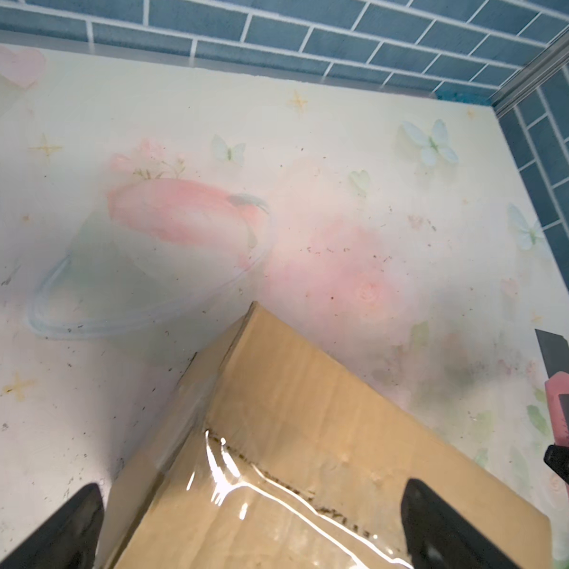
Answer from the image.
Tell me: which way should the gripper move sideways to avoid the box @ (299, 433), left or right?
left
Would the fingertips overshoot the box @ (299, 433) if the gripper advanced 100 millimeters?
yes
